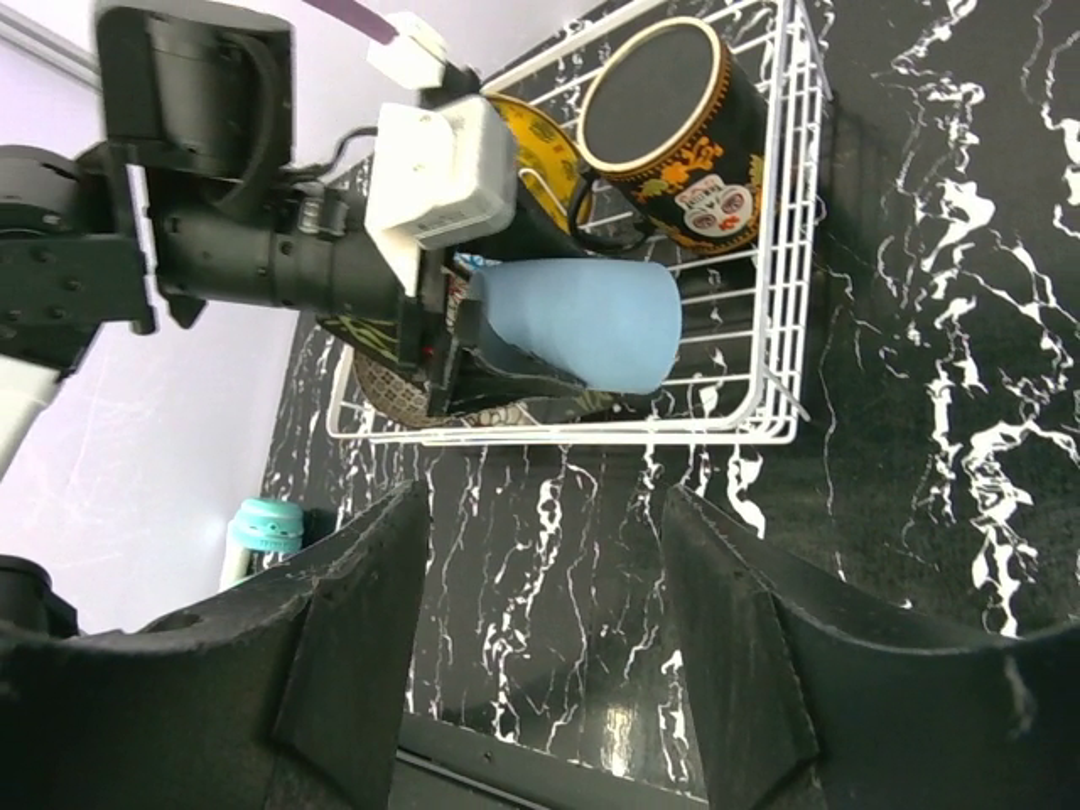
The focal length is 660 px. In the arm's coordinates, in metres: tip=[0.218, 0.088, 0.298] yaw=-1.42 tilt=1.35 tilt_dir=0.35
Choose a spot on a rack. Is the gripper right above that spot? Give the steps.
Rack: pixel (733, 387)
Going straight down, the gripper lands at: (910, 607)
Error right in the picture ≈ -0.081 m
Error up in the picture ≈ 0.153 m
Picture right, in the arm's axes = (cos(yaw), sin(yaw)) = (cos(-1.42), sin(-1.42)) = (0.150, -0.989)
Picture up, in the arm's axes = (-sin(yaw), cos(yaw)) = (0.989, 0.150)
Move = error right · picture right + error up · picture up = -0.081 · (0.150, -0.989) + 0.153 · (0.989, 0.150) = (0.139, 0.103) m
New position = tip + move = (0.218, 0.088) + (0.139, 0.103) = (0.357, 0.191) m
Distance to move = √(0.139² + 0.103²) = 0.173 m
Lined up (within 0.02 m)? 0.173 ≥ 0.02, so no
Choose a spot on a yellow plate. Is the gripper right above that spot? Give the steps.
Yellow plate: pixel (545, 147)
Going straight down, the gripper lands at: (910, 607)
Error right in the picture ≈ -0.172 m
Error up in the picture ≈ 0.367 m
Picture right, in the arm's axes = (cos(yaw), sin(yaw)) = (cos(-1.42), sin(-1.42)) = (0.150, -0.989)
Picture up, in the arm's axes = (-sin(yaw), cos(yaw)) = (0.989, 0.150)
Move = error right · picture right + error up · picture up = -0.172 · (0.150, -0.989) + 0.367 · (0.989, 0.150) = (0.337, 0.225) m
New position = tip + move = (0.218, 0.088) + (0.337, 0.225) = (0.555, 0.313) m
Distance to move = √(0.337² + 0.225²) = 0.405 m
Lined up (within 0.02 m)? 0.405 ≥ 0.02, so no
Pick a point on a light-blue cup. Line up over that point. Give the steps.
Light-blue cup: pixel (601, 319)
Going straight down, the gripper lands at: (910, 607)
Error right in the picture ≈ -0.077 m
Error up in the picture ≈ 0.137 m
Picture right, in the arm's axes = (cos(yaw), sin(yaw)) = (cos(-1.42), sin(-1.42)) = (0.150, -0.989)
Picture up, in the arm's axes = (-sin(yaw), cos(yaw)) = (0.989, 0.150)
Move = error right · picture right + error up · picture up = -0.077 · (0.150, -0.989) + 0.137 · (0.989, 0.150) = (0.124, 0.097) m
New position = tip + move = (0.218, 0.088) + (0.124, 0.097) = (0.342, 0.185) m
Distance to move = √(0.124² + 0.097²) = 0.157 m
Lined up before moving (within 0.02 m)? 0.157 ≥ 0.02, so no
